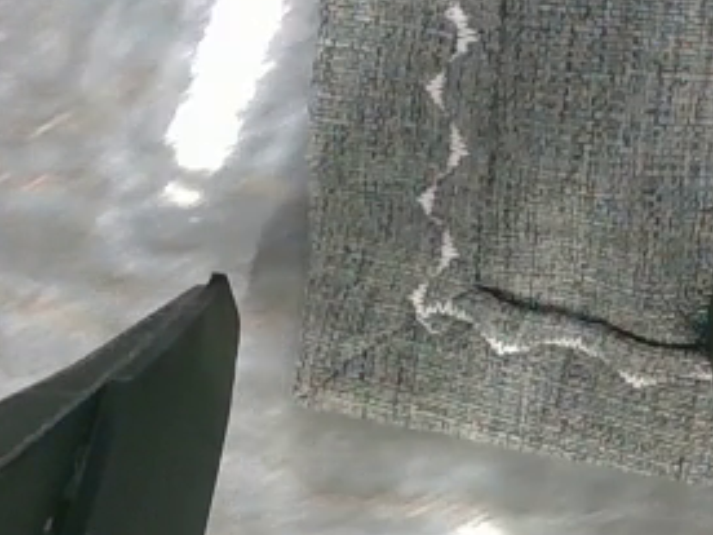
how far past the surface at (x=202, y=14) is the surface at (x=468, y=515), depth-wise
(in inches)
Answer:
Roughly 1.1 in.
